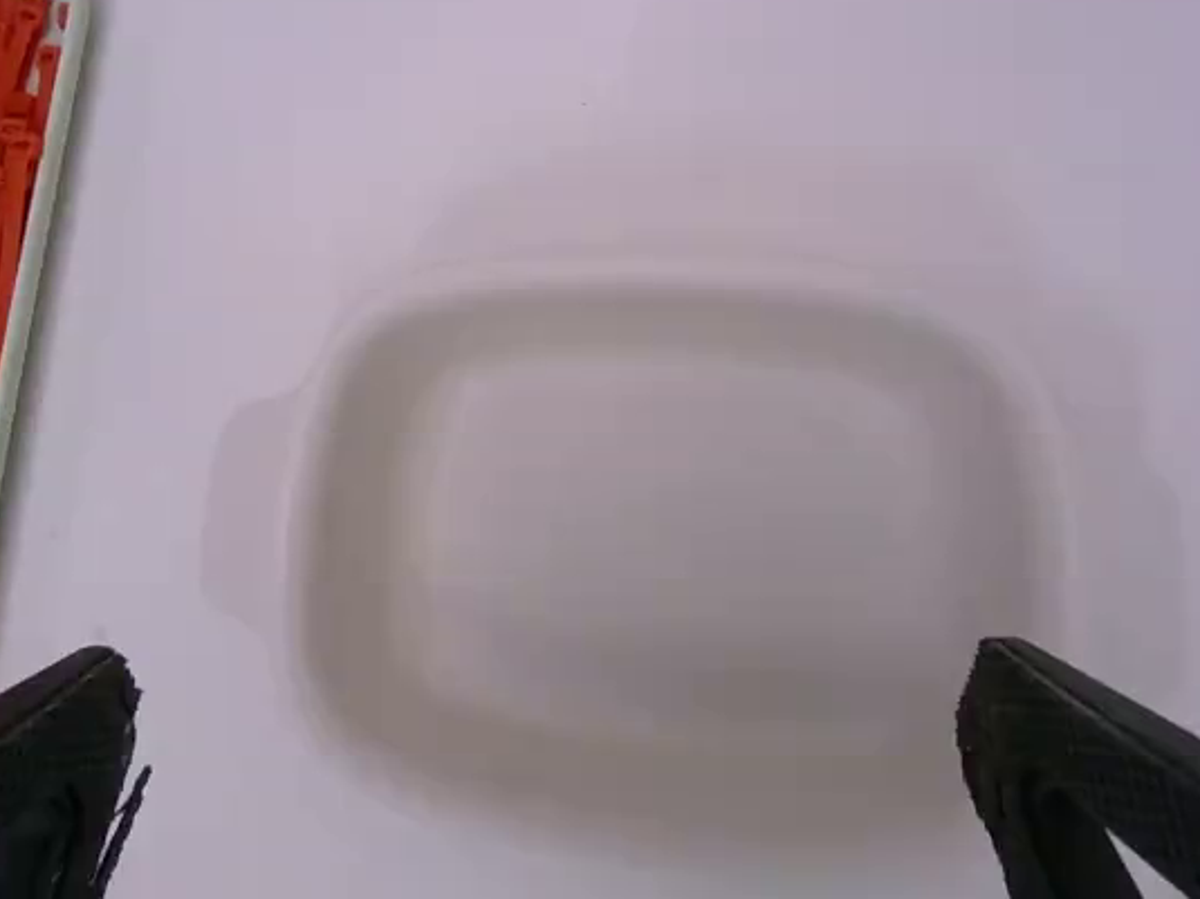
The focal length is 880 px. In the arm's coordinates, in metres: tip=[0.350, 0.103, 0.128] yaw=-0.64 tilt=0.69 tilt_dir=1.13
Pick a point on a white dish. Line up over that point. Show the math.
White dish: pixel (667, 541)
Spot straight below the gripper: (652, 617)
Error right in the image ≈ 0.005 m
Error up in the image ≈ 0.021 m
Image right, in the arm's axes = (cos(yaw), sin(yaw)) = (cos(-0.64), sin(-0.64)) = (0.802, -0.597)
Image up, in the arm's axes = (-sin(yaw), cos(yaw)) = (0.597, 0.802)
Move = error right * image right + error up * image up = 0.005 * (0.802, -0.597) + 0.021 * (0.597, 0.802) = (0.017, 0.014) m
Target = tip + move = (0.350, 0.103) + (0.017, 0.014) = (0.367, 0.117) m
Length of the move = sqrt(0.017^2 + 0.014^2) = 0.022 m
Lined up to begin with (within 0.02 m)? 0.022 >= 0.02, so no
